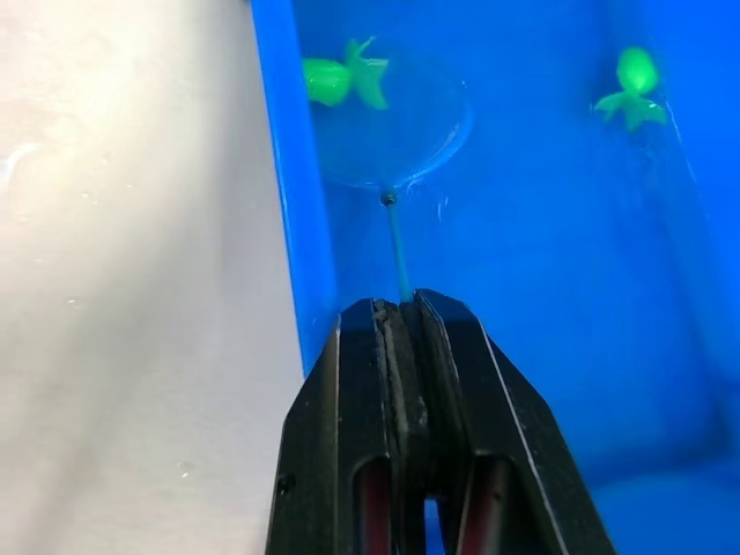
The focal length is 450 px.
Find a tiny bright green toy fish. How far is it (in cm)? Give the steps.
Position in the image: (636, 69)
Edge pixels: (620, 55), (634, 129)
Apparent size = √((634 - 620)² + (129 - 55)²) = 75 px
Physical size ≈ 3.0 cm
Distance = focal length · physical size / apparent size = 450 · 3.0 / 75 = 18.0 cm
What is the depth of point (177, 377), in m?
0.151
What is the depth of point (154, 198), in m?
0.165
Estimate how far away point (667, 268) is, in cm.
17.7
